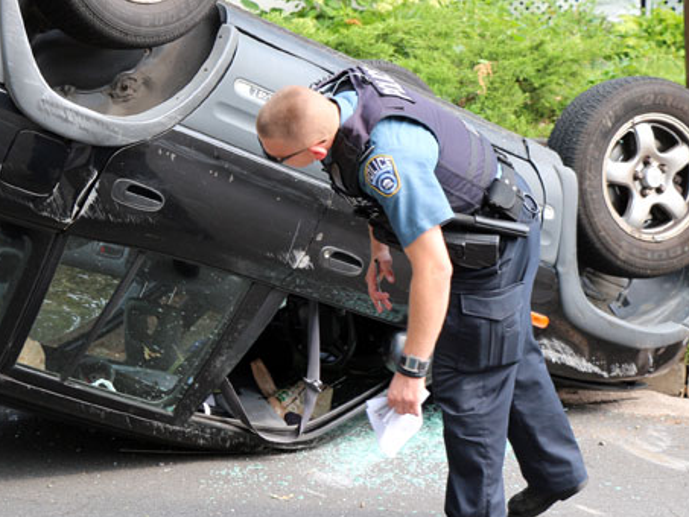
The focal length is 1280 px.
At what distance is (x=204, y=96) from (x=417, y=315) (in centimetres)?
118

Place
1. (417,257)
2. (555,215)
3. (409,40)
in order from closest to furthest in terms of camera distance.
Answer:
(417,257), (555,215), (409,40)

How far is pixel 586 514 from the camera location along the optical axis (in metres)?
4.46

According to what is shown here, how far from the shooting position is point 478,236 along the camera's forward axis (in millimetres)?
3815

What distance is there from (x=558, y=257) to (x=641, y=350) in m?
0.61

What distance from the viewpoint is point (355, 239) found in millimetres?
4560

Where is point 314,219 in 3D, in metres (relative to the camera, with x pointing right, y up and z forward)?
(-0.11, 0.14, 4.45)

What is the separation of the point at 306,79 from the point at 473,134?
85 cm

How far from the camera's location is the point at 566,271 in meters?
5.16

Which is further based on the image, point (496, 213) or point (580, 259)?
point (580, 259)

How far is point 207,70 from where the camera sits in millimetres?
4240

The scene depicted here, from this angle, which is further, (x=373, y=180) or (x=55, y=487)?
(x=55, y=487)

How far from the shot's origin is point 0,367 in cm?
414

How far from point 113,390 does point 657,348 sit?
2357 millimetres

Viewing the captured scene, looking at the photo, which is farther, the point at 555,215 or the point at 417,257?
the point at 555,215

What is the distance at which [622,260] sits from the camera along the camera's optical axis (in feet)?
17.4

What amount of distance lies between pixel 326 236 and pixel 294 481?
0.92 meters

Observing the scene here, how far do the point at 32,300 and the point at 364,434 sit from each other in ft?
5.54

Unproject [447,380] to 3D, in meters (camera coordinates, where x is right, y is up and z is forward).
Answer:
(0.31, -0.37, 3.88)

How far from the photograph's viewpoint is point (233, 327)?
443 cm

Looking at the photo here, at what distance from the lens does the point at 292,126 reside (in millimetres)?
3449

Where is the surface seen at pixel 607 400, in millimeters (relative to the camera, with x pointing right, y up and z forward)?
(1186, -642, 5901)

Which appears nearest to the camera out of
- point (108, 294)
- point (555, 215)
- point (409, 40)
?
point (108, 294)
